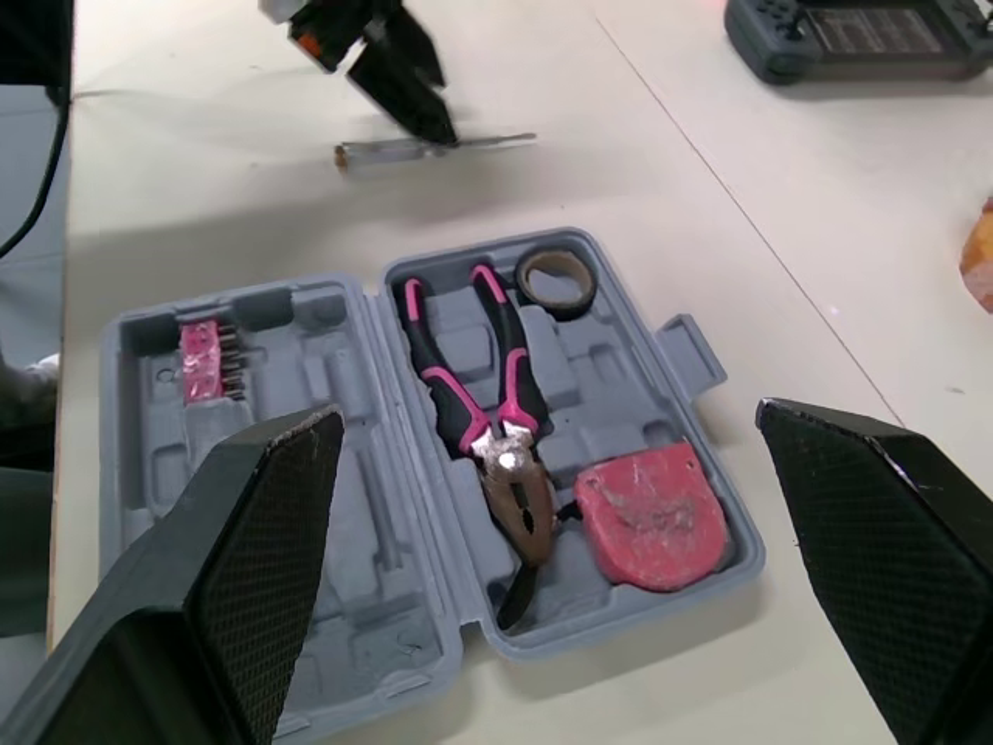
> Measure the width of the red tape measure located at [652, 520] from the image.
0.057 metres, roughly.
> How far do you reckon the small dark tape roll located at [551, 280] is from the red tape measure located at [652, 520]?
Roughly 0.142 metres.
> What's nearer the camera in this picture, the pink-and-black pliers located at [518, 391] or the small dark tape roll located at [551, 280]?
The pink-and-black pliers is closer to the camera.
